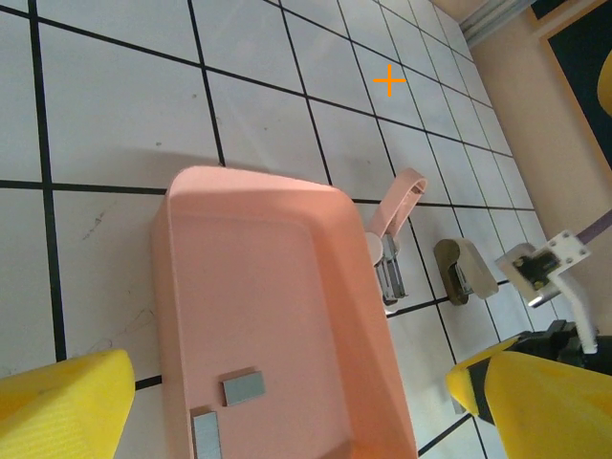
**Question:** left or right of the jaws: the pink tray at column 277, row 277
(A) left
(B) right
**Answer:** (A) left

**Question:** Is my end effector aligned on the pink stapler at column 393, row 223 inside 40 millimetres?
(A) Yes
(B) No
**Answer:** (B) No

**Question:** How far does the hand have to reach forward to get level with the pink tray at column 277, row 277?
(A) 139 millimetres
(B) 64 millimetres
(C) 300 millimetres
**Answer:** (A) 139 millimetres

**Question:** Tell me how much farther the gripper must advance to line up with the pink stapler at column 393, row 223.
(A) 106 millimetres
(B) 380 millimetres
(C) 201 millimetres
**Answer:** (C) 201 millimetres

